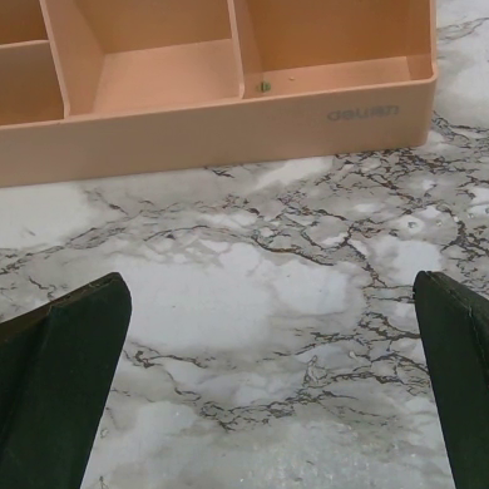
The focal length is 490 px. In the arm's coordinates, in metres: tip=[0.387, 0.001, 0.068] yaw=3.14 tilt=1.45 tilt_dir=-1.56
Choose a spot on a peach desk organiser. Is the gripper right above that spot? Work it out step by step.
Peach desk organiser: pixel (58, 53)
Going straight down, the gripper lands at: (294, 344)
Error right in the image ≈ -0.094 m
Error up in the image ≈ 0.113 m
Image right, in the arm's axes = (cos(yaw), sin(yaw)) = (cos(3.14), sin(3.14)) = (-1.000, 0.002)
Image up, in the arm's axes = (-sin(yaw), cos(yaw)) = (-0.002, -1.000)
Move = error right × image right + error up × image up = -0.094 × (-1.000, 0.002) + 0.113 × (-0.002, -1.000) = (0.094, -0.113) m
Target = tip + move = (0.387, 0.001) + (0.094, -0.113) = (0.481, -0.112) m
Distance to move = √(0.094² + (-0.113)²) = 0.147 m
Lined up (within 0.02 m)? 0.147 ≥ 0.02, so no
